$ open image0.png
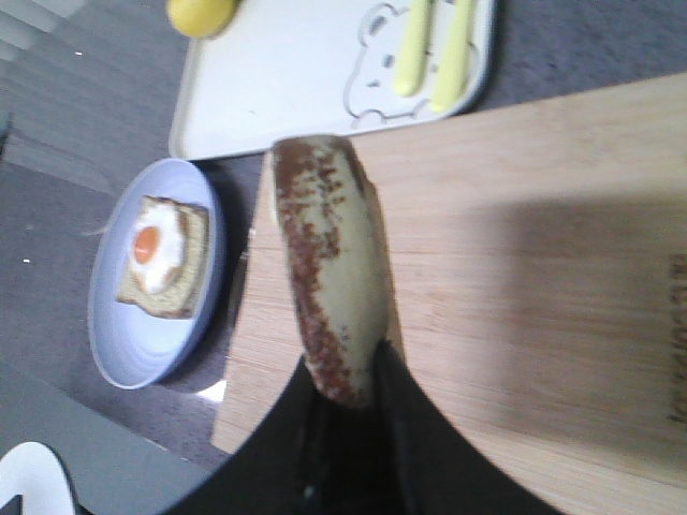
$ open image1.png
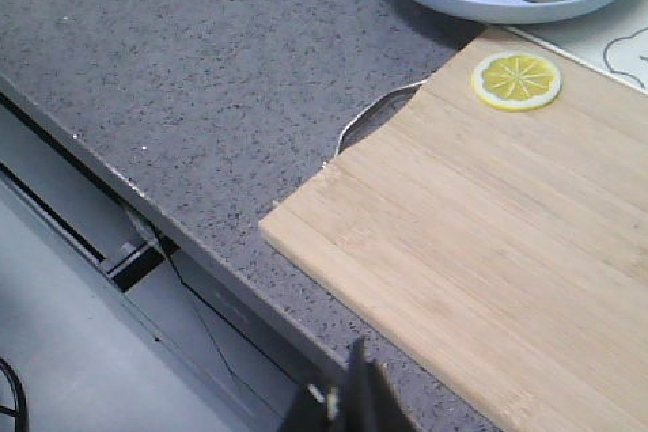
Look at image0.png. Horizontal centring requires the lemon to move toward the right.
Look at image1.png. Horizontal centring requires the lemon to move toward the left.
